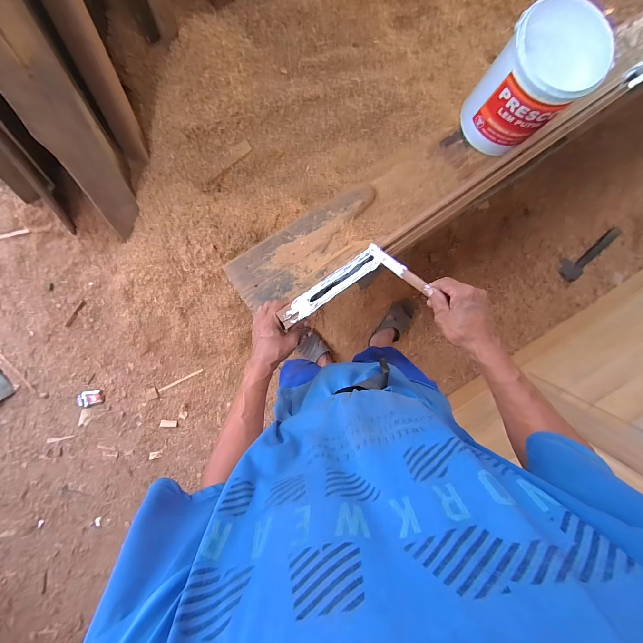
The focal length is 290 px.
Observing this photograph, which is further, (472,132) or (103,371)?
(103,371)

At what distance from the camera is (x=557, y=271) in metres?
1.327

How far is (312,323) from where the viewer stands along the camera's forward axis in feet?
4.283

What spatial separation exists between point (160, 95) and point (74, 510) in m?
1.701

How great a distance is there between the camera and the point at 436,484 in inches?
9.50

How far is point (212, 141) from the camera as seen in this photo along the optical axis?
864 millimetres

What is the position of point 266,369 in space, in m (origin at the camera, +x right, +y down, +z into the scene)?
(-0.100, 0.087, 0.517)

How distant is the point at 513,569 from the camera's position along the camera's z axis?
17.1 cm

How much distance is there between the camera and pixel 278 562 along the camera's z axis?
210 millimetres

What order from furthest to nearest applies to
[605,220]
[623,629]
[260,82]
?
[605,220] > [260,82] > [623,629]

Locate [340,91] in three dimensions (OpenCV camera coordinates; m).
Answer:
(0.053, -0.644, 0.806)

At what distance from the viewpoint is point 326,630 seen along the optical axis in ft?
0.536

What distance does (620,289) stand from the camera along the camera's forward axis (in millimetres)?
1301

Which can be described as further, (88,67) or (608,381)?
(608,381)

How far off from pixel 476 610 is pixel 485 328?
33.8 cm

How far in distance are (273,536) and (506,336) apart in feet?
4.710

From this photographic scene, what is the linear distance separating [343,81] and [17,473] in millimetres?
2002

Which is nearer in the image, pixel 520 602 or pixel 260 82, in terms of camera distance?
pixel 520 602

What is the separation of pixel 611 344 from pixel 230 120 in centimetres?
161.4

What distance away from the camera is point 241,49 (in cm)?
76.8

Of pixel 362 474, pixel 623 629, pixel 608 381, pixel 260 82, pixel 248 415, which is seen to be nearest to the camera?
pixel 623 629

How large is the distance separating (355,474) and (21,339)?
1.652m

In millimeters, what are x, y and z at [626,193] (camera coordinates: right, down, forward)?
(1328, -557, 1255)
